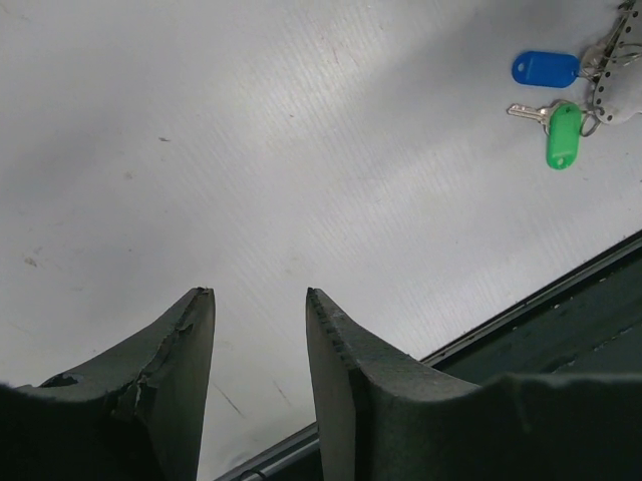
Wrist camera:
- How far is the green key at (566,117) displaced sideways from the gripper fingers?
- right: 22.0cm
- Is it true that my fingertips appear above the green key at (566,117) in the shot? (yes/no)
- no
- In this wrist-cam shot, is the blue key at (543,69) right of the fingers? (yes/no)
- yes
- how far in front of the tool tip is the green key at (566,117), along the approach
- 19.0cm
